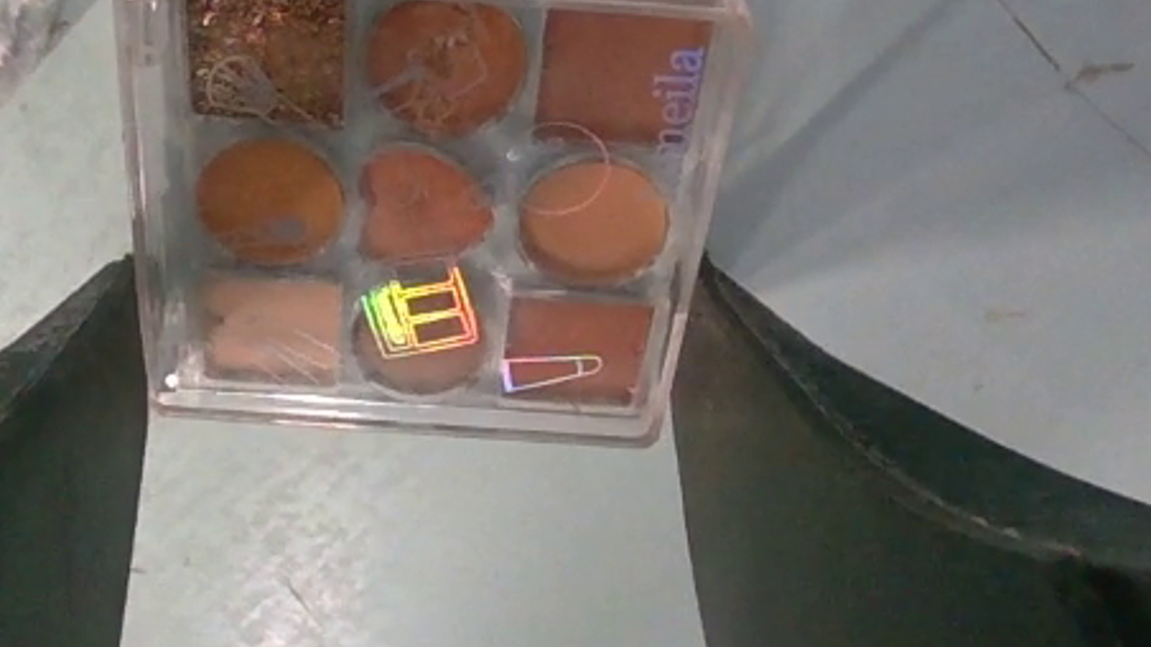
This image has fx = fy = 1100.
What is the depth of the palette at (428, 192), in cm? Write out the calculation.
True span ~ 7.0 cm
Edge pixels: (131, 172), (708, 211)
Span in pixels = sqrt((708 - 131)**2 + (211 - 172)**2) = 578 px
Depth = focal length * true span / span in pixels = 1100 * 7.0 / 578 = 13.3 cm
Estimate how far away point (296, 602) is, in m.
0.186
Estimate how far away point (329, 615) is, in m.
0.188
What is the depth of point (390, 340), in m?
0.140
